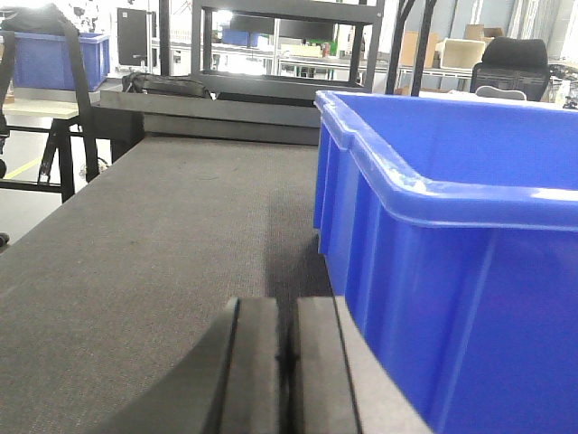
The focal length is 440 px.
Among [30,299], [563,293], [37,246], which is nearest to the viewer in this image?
[563,293]

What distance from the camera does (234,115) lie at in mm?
982

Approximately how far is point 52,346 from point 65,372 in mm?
34

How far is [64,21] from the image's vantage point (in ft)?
4.144

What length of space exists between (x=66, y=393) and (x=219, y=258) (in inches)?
8.32

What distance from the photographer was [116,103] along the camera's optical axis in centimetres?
94.5

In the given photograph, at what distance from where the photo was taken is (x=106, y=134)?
131.3cm

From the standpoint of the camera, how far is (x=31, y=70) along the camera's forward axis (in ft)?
4.249

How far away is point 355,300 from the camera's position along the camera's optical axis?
0.309m

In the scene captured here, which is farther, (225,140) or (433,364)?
(225,140)

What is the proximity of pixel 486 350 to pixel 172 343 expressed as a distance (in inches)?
8.82

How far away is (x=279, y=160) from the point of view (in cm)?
87.0

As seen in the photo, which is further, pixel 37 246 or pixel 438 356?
pixel 37 246

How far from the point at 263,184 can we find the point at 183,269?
0.978ft

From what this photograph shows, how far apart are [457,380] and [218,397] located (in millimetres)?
202

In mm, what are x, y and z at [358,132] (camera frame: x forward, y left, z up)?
(293, -53, 42)

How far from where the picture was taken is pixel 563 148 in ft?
1.721

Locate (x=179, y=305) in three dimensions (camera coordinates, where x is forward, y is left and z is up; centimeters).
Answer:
(39.6, 8.7, -9.5)

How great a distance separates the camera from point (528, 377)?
9.40 inches

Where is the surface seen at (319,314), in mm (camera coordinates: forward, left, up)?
(95, -9, -25)

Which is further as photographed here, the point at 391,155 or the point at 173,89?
the point at 173,89

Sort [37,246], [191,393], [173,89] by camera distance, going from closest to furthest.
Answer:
[191,393]
[37,246]
[173,89]

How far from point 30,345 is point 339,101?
0.323 meters
